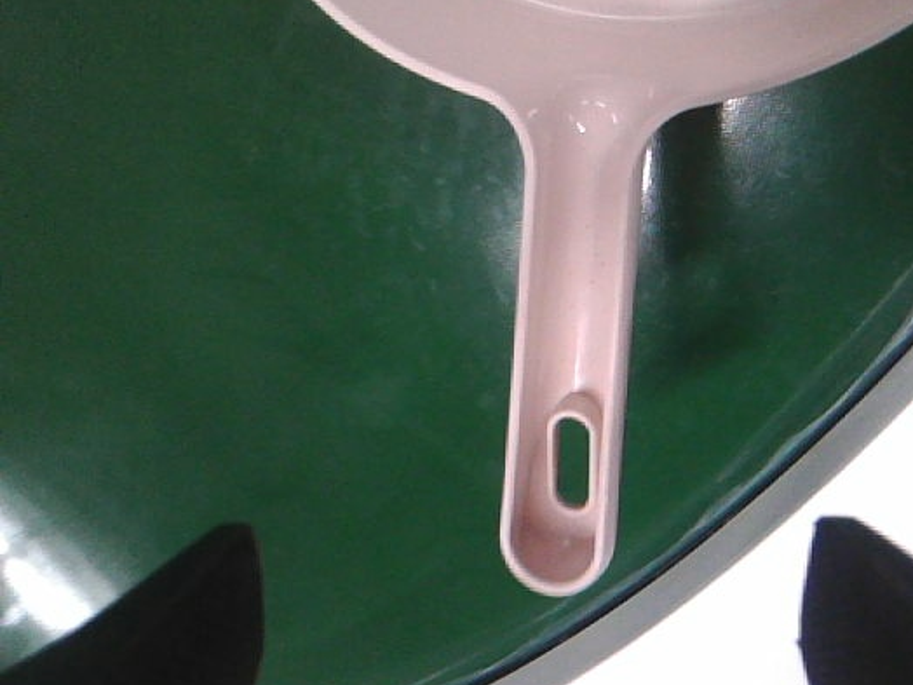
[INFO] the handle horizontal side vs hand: Right.
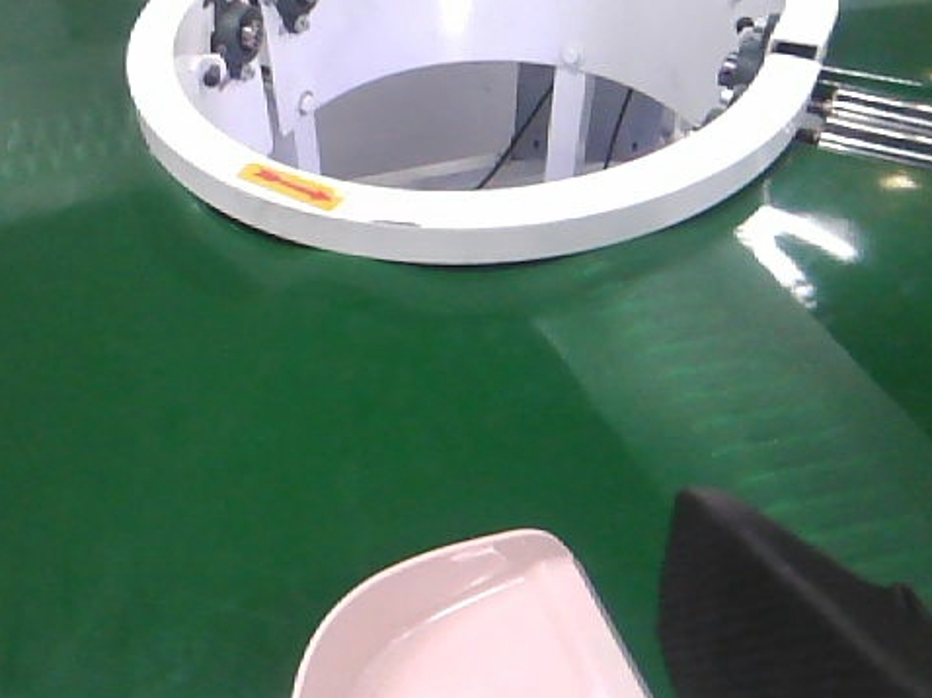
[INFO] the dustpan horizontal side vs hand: Right.
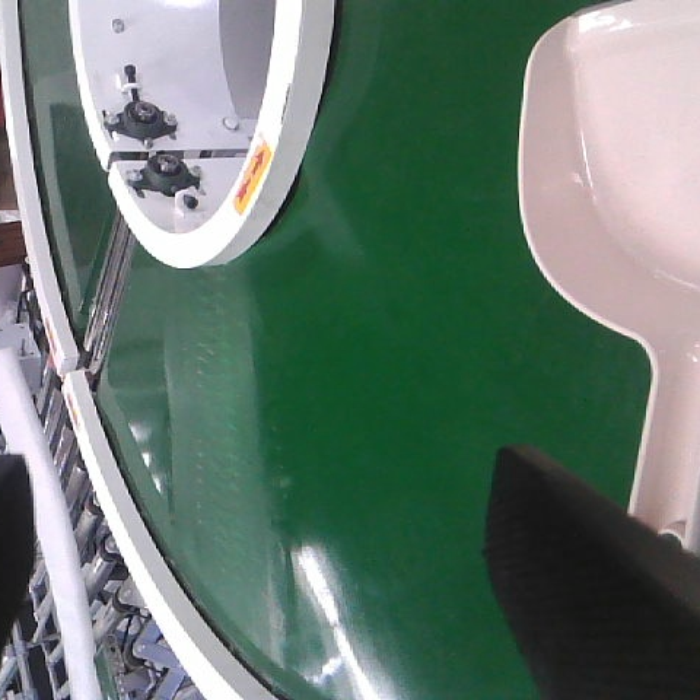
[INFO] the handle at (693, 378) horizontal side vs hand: Right.
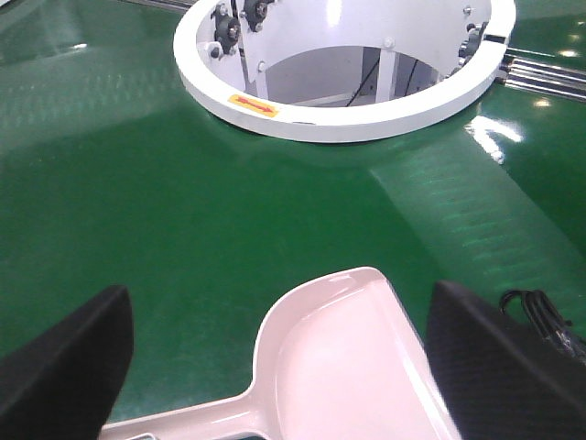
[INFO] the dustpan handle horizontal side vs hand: Left.
